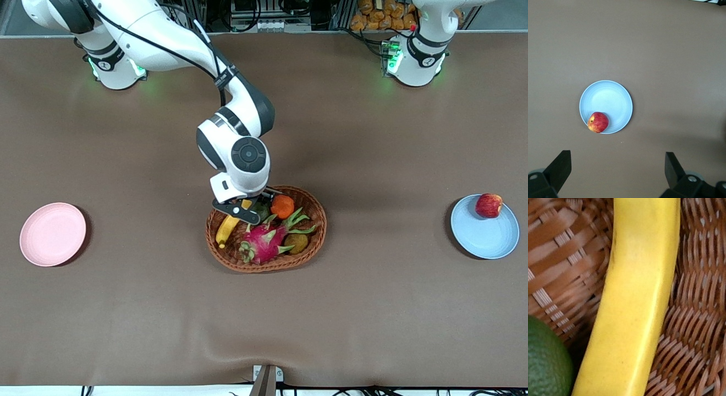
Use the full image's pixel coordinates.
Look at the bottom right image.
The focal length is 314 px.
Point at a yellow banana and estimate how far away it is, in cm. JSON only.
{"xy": [624, 323], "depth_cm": 16.2}
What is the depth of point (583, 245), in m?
0.19
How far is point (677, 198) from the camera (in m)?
0.16
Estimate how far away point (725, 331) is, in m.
0.16
